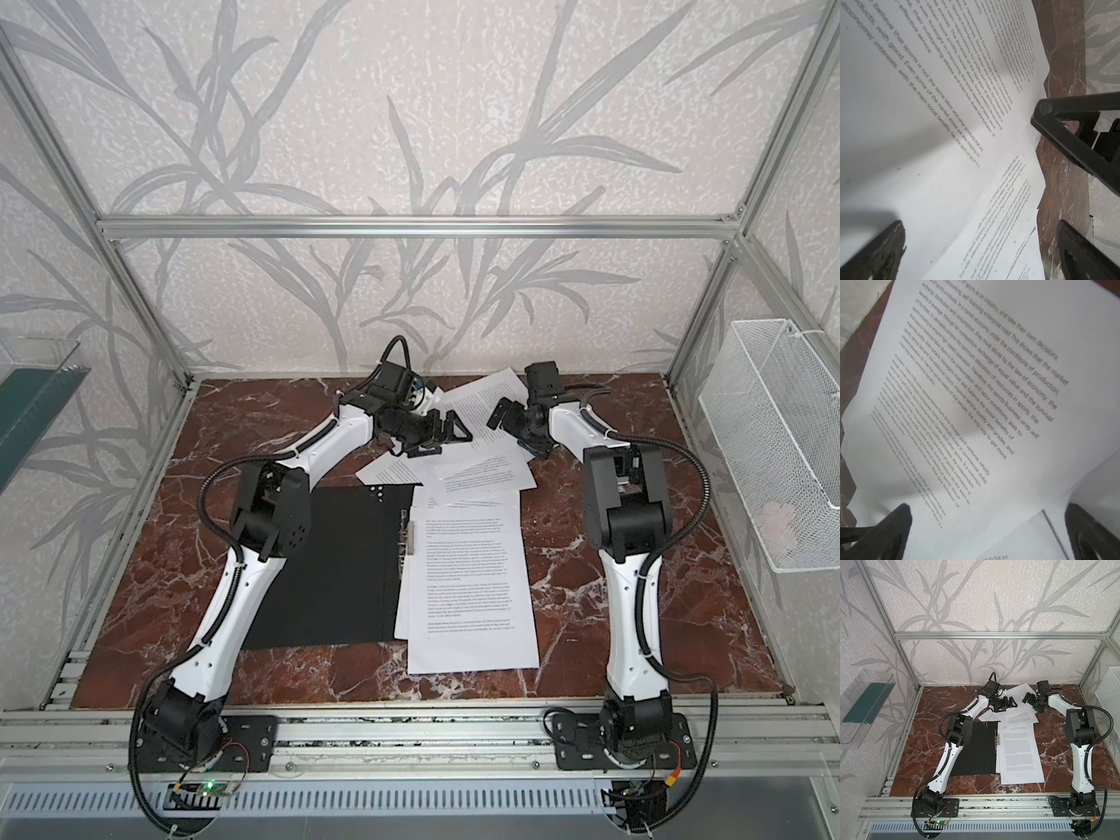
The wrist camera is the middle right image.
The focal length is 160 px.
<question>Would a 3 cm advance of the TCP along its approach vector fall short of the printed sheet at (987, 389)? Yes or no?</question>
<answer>Yes.</answer>
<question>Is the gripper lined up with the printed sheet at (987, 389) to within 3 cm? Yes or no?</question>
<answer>No.</answer>
